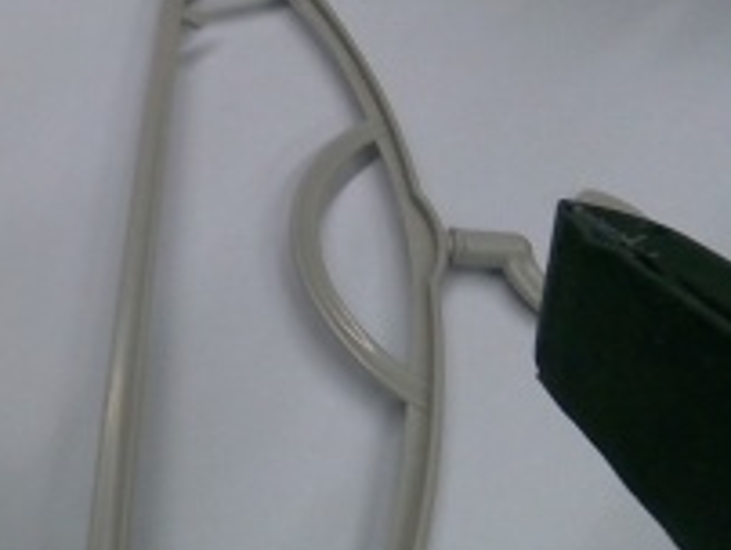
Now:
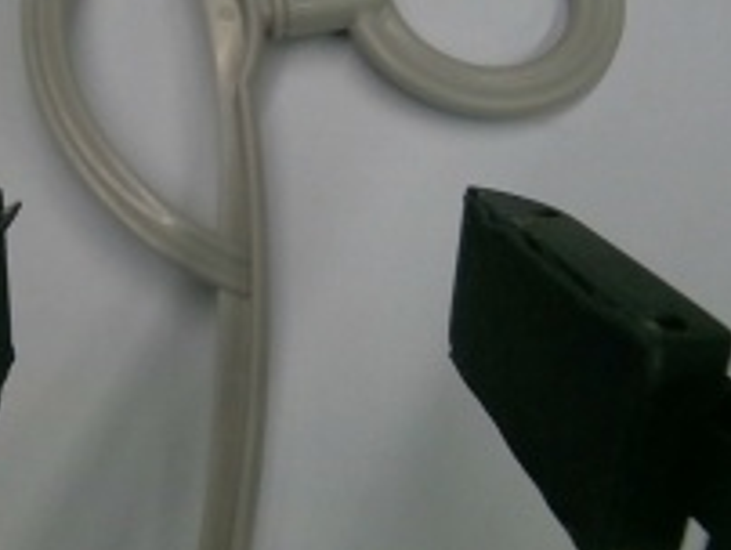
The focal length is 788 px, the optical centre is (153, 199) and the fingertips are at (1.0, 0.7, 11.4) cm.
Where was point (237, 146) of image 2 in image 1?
[425, 319]
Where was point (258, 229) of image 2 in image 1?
[437, 372]
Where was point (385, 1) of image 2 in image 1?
[527, 254]
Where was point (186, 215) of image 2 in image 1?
[386, 352]
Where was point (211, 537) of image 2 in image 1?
out of view
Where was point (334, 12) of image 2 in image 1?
[494, 255]
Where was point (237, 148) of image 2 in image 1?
[425, 321]
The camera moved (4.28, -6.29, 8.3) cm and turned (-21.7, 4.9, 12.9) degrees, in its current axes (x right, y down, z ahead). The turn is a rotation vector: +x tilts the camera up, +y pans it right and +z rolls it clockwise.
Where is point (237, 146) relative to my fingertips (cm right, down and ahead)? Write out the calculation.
Same point in image 1: (425, 319)
Lens distortion: small
Corrected for the turn = (425, 319) rotated by (21.7, -4.9, -12.9) degrees = (344, -38)
Disparity in y = -38 - 146 = -184 px
Pixels from centre = -38 - 199 = -237 px
Depth = (focal length * move down - pixels from centre * move ahead) / disparity = (788 * (-6.29) - (-237) * 8.3) / (-184) = (-4956.52 - (-1967.1)) / (-184) = -2989.42 / (-184) = 16.2 cm
Right of the camera = (x - centre x) * depth / focal length = (237 - 153) * 16.2 / 788 = 1.7 cm
Down from the camera = (y - centre y) * depth / focal length = (146 - 199) * 16.2 / 788 = -1.1 cm
Offset = (right, down, depth) - fingertips = (1.7, -1.1, 16.2) - (1.0, 0.7, 11.4) = (0.7, -1.8, 4.8) cm
Between the fingers? no
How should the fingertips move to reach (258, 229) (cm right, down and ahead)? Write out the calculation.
Same point in image 1: (437, 372)
Lens distortion: small
Corrected for the turn = (437, 372) rotated by (21.7, -4.9, -12.9) degrees = (361, 12)
Disparity in y = 12 - 229 = -217 px
Pixels from centre = 12 - 199 = -187 px
Depth = (focal length * move down - pixels from centre * move ahead) / disparity = (788 * (-6.29) - (-187) * 8.3) / (-217) = (-4956.52 - (-1552.1)) / (-217) = -3404.42 / (-217) = 15.7 cm
Right of the camera = (x - centre x) * depth / focal length = (258 - 153) * 15.7 / 788 = 2.1 cm
Down from the camera = (y - centre y) * depth / focal length = (229 - 199) * 15.7 / 788 = 0.6 cm
Offset = (right, down, depth) - fingertips = (2.1, 0.6, 15.7) - (1.0, 0.7, 11.4) = (1.1, -0.1, 4.3) cm
Between the fingers? no
